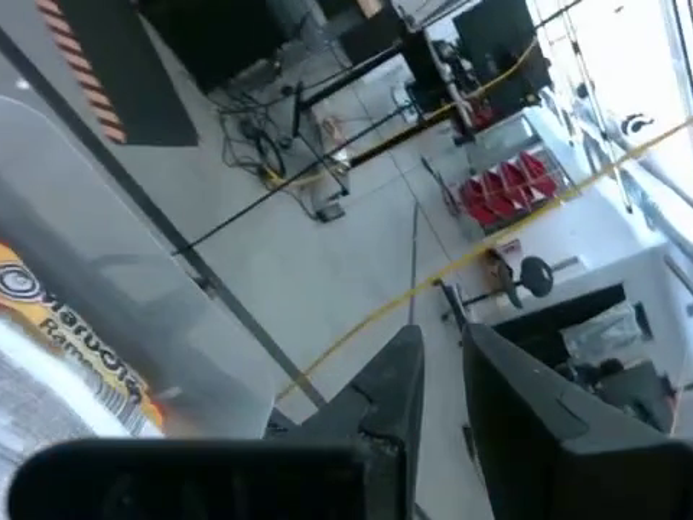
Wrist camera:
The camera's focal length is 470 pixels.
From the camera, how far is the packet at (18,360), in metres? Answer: 0.15
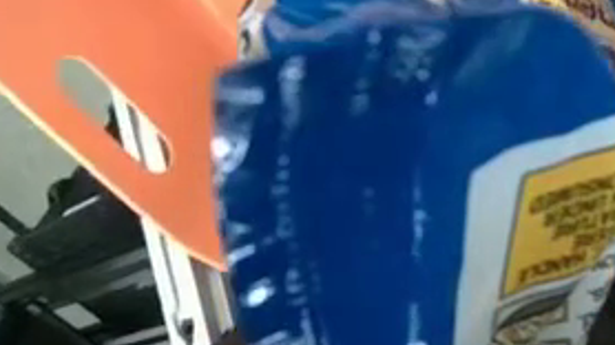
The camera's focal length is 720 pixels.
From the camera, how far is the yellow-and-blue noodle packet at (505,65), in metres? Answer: 0.05
